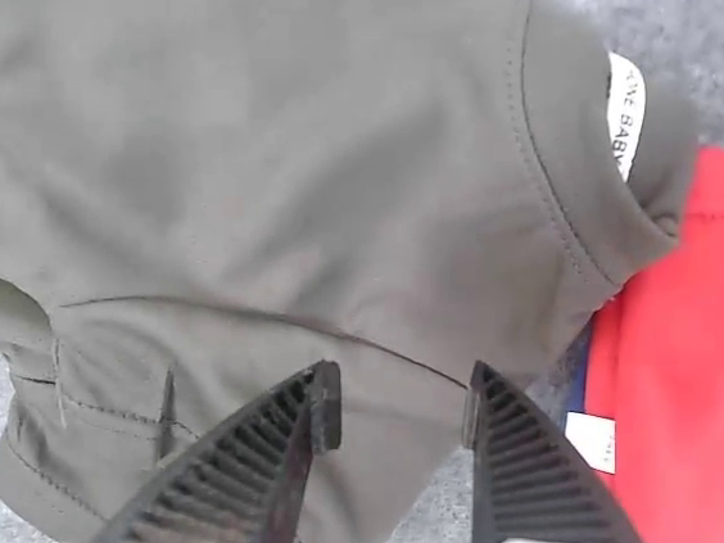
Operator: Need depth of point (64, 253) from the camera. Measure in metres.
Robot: About 0.165 metres
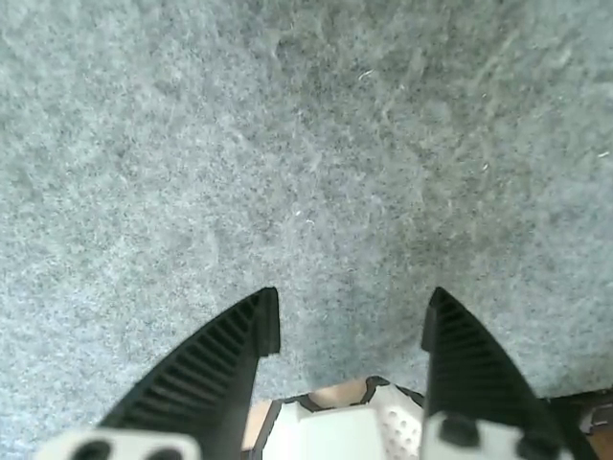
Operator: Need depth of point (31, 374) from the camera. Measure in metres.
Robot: About 0.231 metres
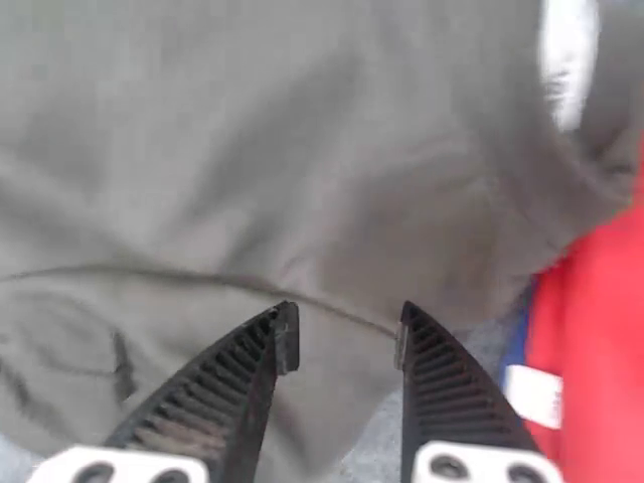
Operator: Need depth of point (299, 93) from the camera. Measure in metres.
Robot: About 0.123 metres
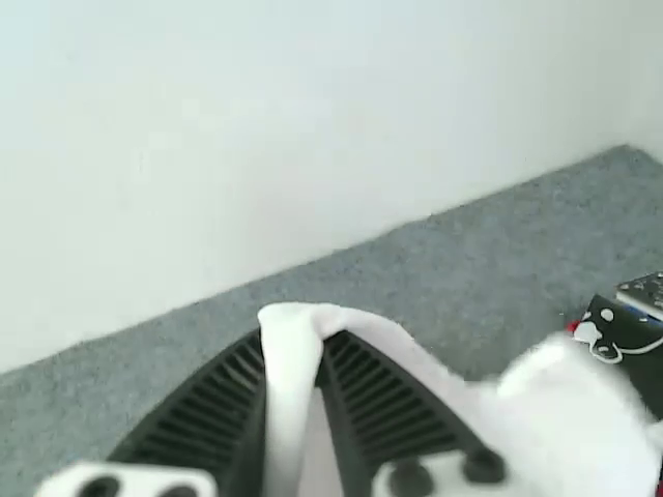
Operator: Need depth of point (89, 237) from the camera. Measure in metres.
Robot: About 0.458 metres
